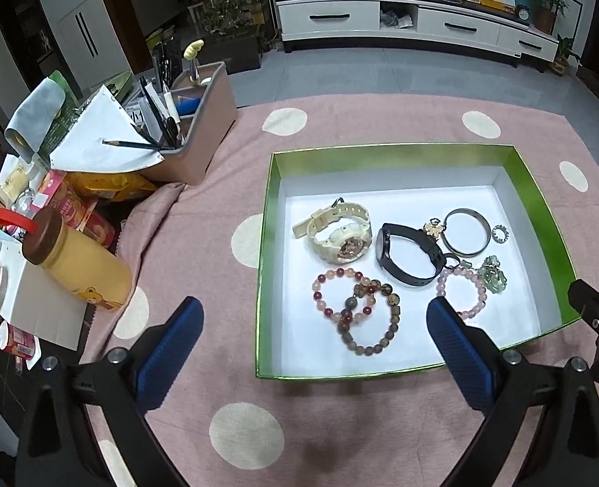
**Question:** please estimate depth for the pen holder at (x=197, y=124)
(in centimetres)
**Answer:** 31.9 centimetres or so.

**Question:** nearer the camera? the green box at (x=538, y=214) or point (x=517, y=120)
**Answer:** The green box at (x=538, y=214) is nearer the lens.

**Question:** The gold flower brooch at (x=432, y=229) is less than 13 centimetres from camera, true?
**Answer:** No

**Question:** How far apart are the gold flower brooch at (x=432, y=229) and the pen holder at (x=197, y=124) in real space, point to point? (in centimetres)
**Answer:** About 31.2 centimetres.

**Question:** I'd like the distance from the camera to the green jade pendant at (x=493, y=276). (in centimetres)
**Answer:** Around 23.0 centimetres.

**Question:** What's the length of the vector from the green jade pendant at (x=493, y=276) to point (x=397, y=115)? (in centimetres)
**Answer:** Roughly 27.9 centimetres in a straight line.

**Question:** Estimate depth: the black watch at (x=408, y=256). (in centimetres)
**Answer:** The depth is 26.5 centimetres.

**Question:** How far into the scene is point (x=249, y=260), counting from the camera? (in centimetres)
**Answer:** Roughly 29.1 centimetres.

